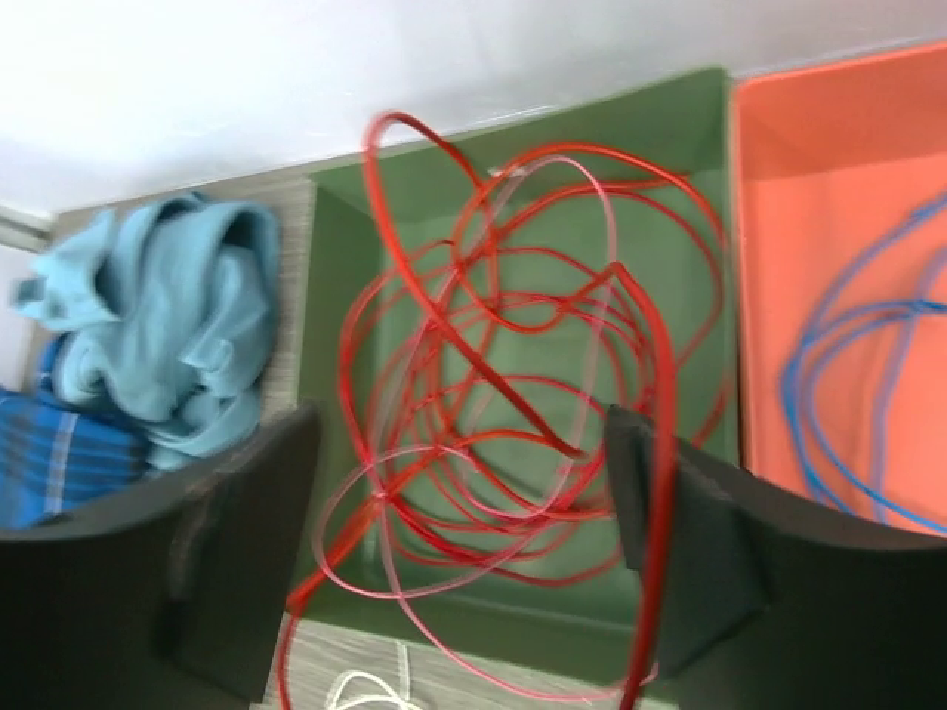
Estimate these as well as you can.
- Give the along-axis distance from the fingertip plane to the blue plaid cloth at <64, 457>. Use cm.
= 8.0
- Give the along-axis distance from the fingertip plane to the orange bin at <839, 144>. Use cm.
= 10.6
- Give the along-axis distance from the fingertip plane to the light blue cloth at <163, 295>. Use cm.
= 14.6
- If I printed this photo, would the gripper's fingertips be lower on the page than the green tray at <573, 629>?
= nope
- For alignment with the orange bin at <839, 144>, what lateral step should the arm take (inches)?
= right: 5.2
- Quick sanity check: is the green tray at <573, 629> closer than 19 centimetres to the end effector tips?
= yep
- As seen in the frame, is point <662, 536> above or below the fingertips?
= below
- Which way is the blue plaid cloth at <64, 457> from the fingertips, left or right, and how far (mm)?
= left: 230
